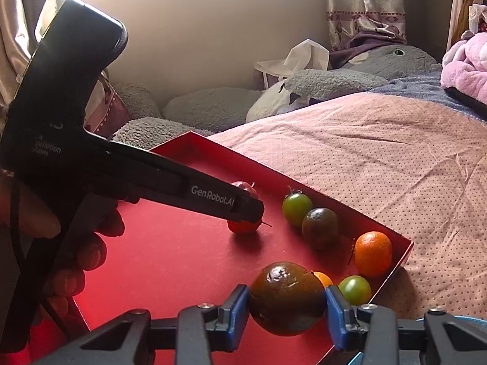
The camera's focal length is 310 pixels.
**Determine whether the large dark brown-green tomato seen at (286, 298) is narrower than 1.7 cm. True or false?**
False.

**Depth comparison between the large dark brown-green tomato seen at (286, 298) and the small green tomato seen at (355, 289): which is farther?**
The small green tomato.

